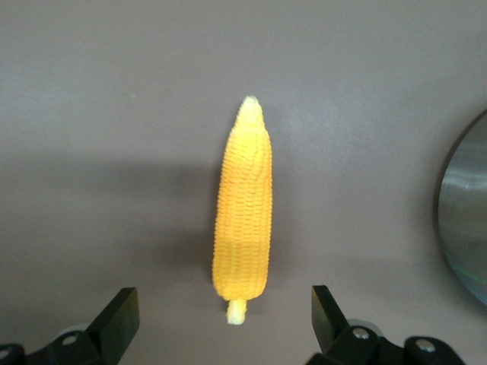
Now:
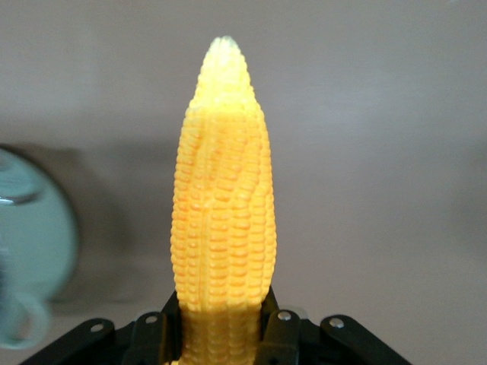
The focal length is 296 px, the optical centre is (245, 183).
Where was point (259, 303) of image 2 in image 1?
moved
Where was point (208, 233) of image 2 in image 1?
moved
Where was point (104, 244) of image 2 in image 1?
out of view
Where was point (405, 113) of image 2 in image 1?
[249, 61]
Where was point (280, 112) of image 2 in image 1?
[65, 41]
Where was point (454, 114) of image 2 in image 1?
[320, 70]
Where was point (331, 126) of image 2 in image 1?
[139, 70]
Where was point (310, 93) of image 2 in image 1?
[110, 17]
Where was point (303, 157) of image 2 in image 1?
[98, 112]
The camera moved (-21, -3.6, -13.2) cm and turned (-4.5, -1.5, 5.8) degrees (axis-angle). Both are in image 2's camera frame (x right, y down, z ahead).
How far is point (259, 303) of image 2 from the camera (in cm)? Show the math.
In image 1: it moved, so can't triangulate
Estimated depth: about 12.6 cm
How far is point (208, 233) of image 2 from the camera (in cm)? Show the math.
In image 1: it moved, so can't triangulate
Estimated depth: about 12.0 cm
